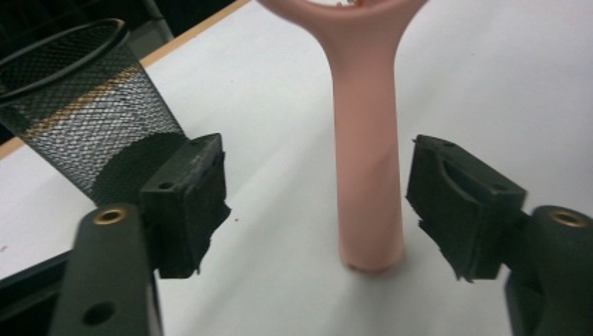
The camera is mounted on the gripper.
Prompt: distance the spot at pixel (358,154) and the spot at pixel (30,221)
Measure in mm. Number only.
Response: 259

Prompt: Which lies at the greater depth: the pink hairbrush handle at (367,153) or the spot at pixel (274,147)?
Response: spot at pixel (274,147)

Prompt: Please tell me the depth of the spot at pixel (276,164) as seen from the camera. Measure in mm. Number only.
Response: 210

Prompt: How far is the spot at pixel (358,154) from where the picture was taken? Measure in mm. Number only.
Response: 118

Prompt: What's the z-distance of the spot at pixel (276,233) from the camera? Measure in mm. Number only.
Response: 172

